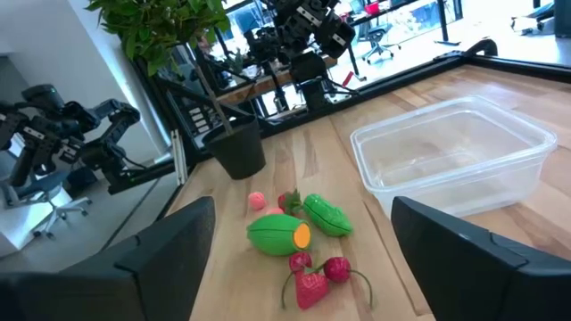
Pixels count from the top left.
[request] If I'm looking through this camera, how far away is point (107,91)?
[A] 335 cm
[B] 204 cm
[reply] [A]
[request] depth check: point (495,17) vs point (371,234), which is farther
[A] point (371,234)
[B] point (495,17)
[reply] [B]
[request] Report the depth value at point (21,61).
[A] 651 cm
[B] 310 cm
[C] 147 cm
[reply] [B]
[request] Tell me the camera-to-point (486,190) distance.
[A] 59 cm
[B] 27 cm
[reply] [B]
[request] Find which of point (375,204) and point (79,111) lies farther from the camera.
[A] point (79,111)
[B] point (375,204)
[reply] [A]
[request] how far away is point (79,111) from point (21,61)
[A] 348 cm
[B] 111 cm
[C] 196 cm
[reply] [A]
